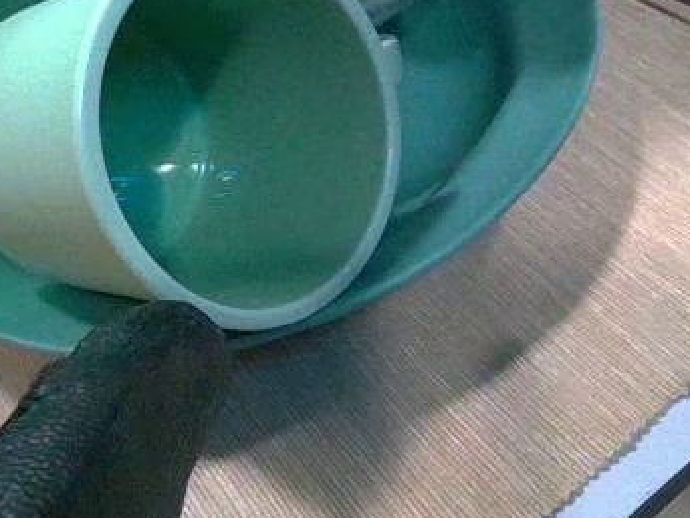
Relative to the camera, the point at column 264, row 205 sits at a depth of 20.9 centimetres.
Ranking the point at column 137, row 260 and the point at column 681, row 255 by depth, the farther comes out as the point at column 681, row 255.
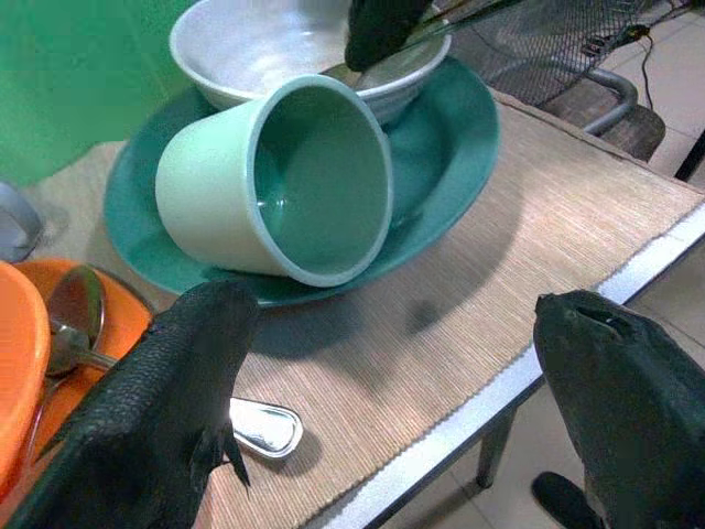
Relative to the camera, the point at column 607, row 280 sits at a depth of 19.9 centimetres.
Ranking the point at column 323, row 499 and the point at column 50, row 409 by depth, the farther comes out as the point at column 50, row 409.
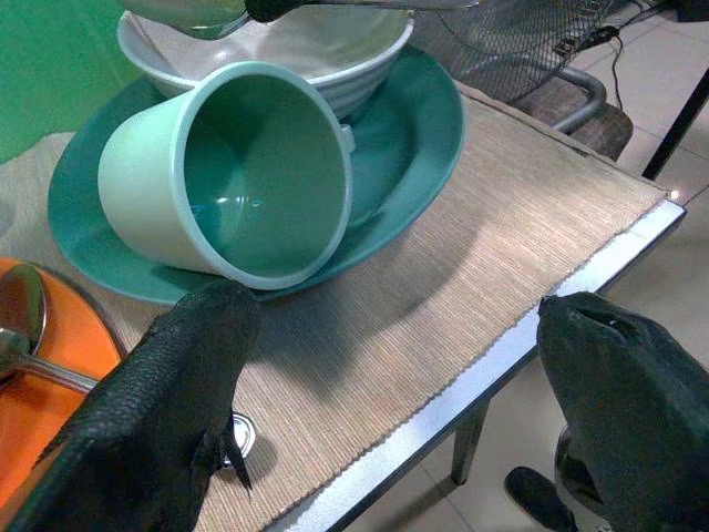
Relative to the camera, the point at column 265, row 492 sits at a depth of 16.5 centimetres.
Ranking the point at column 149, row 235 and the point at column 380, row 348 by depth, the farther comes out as the point at column 380, row 348.
